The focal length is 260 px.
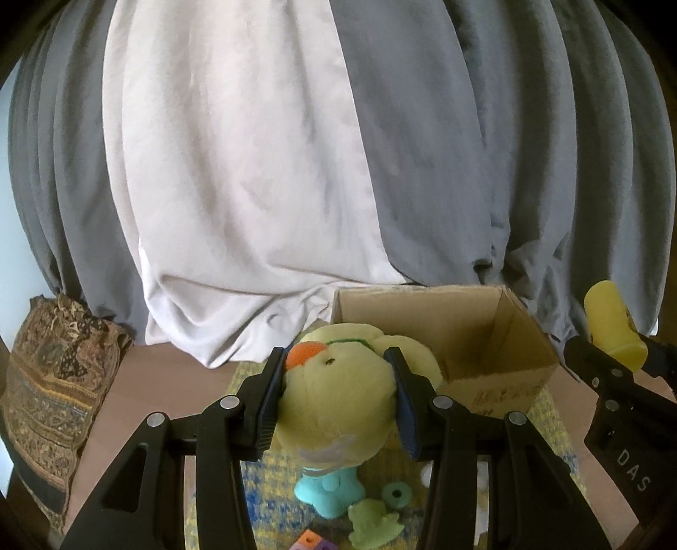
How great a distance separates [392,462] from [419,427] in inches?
10.36

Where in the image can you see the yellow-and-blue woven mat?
[271, 508]

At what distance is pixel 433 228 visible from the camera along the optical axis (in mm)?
375

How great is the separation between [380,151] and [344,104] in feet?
0.31

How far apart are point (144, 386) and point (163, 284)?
9.26 inches

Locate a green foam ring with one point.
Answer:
(397,493)

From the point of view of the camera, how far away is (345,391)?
8.5cm

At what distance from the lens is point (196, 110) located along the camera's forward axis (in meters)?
0.26

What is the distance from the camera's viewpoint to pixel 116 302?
1.625 ft

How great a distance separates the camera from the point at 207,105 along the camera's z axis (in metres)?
0.27

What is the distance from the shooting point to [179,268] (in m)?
0.31

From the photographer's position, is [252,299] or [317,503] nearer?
[317,503]

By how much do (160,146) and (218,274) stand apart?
0.653 feet

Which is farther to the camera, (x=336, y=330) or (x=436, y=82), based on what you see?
(x=436, y=82)

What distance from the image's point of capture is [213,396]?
1.204ft

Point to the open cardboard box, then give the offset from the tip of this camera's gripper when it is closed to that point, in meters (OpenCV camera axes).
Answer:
(478, 339), offset (0.212, 0.042, 0.206)

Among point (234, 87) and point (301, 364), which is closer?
point (301, 364)

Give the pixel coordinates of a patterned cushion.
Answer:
(51, 389)

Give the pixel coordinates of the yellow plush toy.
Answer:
(334, 394)

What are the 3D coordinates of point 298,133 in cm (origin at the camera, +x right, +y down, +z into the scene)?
(-4.7, -19.5, 28.7)

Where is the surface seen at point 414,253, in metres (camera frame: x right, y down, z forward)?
(0.139, -0.058, 0.436)

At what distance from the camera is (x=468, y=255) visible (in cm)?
37.3
